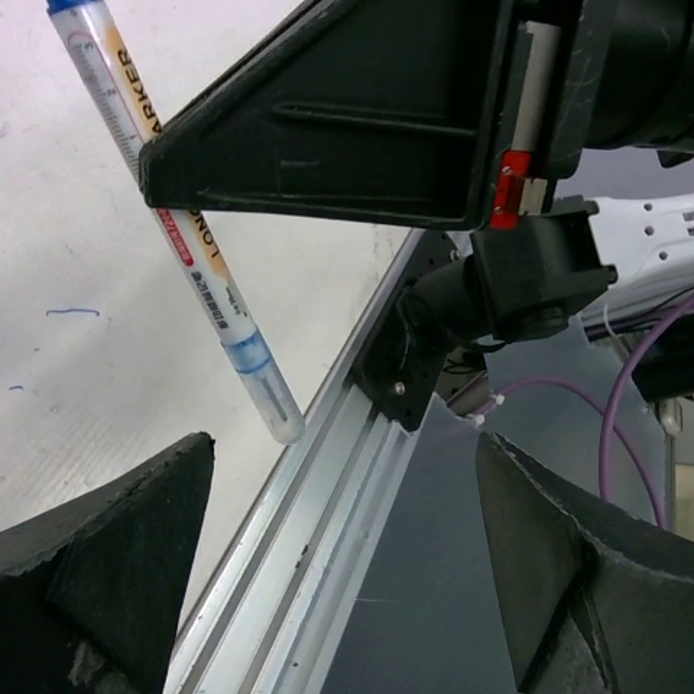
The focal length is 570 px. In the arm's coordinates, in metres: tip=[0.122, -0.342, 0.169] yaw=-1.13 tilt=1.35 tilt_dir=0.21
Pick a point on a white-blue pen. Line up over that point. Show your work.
White-blue pen: at (87, 28)
Spot straight below the gripper: (108, 508)
Gap right in the image ≈ -0.084 m
Gap up in the image ≈ 0.072 m
Image right, in the arm's axes = (cos(yaw), sin(yaw)) = (cos(-1.13), sin(-1.13)) = (0.427, -0.904)
Image up, in the arm's axes = (-sin(yaw), cos(yaw)) = (0.904, 0.427)
Move = gap right × image right + gap up × image up = -0.084 × (0.427, -0.904) + 0.072 × (0.904, 0.427) = (0.029, 0.107) m
New position = tip + move = (0.122, -0.342) + (0.029, 0.107) = (0.151, -0.235) m
Distance to move = √(0.029² + 0.107²) = 0.111 m
Lined up to begin with (within 0.02 m)? 0.111 ≥ 0.02, so no
